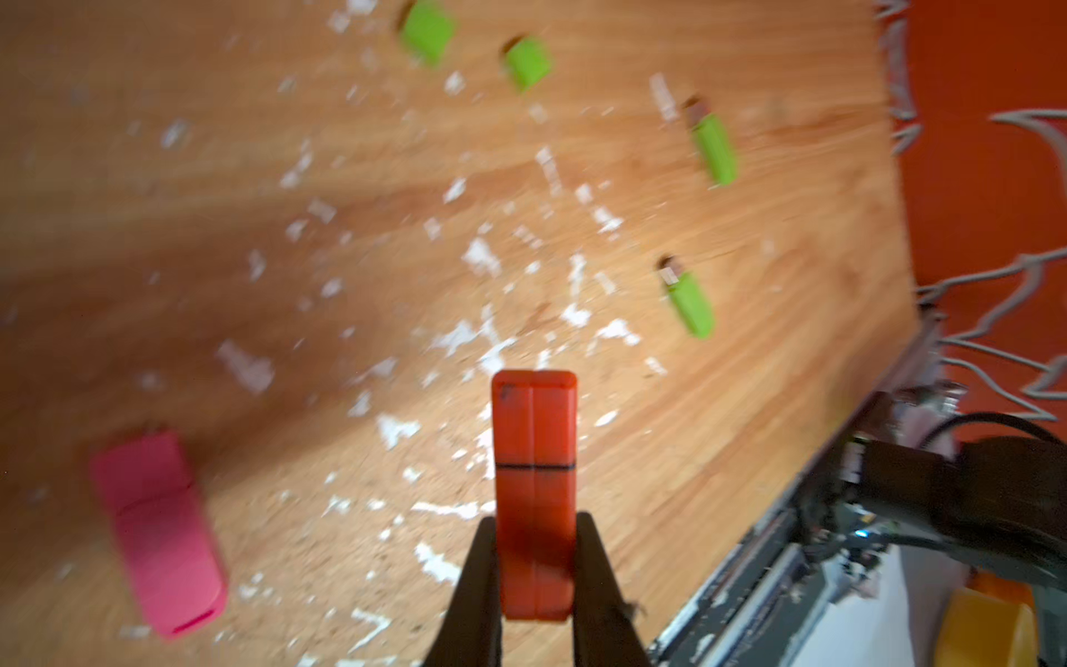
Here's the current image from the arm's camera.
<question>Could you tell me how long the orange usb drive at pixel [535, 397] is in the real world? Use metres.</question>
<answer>0.053</answer>
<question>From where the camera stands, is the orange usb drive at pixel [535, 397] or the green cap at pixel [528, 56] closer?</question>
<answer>orange usb drive</answer>
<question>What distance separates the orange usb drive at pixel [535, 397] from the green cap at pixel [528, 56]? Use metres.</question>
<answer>0.170</answer>
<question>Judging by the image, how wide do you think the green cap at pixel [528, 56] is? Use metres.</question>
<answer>0.020</answer>
